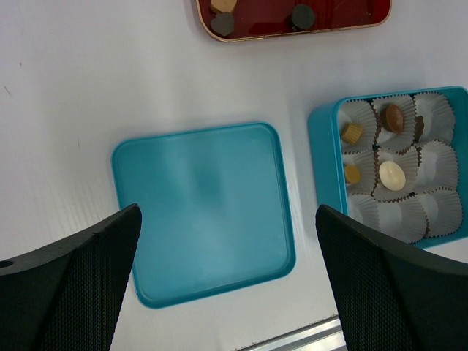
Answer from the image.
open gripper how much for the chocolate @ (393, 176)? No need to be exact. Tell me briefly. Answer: That'd be about 0.03 meters.
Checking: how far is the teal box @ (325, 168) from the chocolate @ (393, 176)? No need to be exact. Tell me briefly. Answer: Estimated: 0.10 meters.
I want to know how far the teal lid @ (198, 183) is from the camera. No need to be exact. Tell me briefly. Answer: About 0.32 meters.
